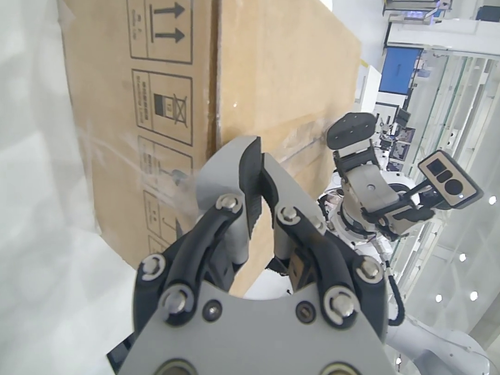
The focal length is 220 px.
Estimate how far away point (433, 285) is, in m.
5.094
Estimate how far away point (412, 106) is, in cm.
574.0
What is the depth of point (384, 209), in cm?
22.5
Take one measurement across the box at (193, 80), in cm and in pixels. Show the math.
Real size ≈ 25.2 cm
Opposite edges: (76, 126), (341, 24)
Apparent size = √((341 - 76)² + (126 - 24)²) = 284 px
